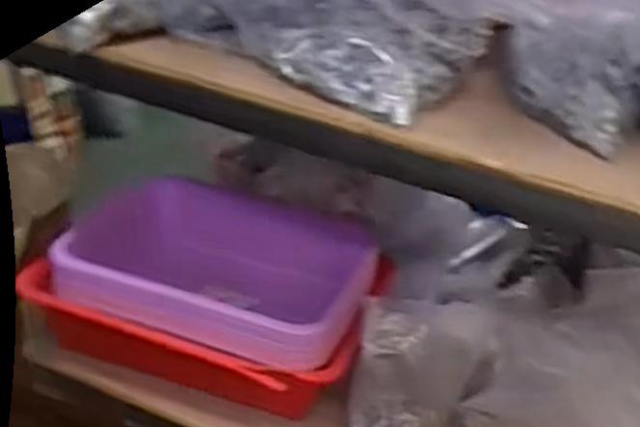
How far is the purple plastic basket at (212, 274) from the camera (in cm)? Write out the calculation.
Opposite edges: (75, 221), (357, 309)
True size: about 32.6 cm
Size in the image = sqrt((357 - 75)^2 + (309 - 221)^2) = 295 px
Focal length: about 770 px
Depth = focal length * true size / size in the image = 770 * 32.6 / 295 = 85.1 cm
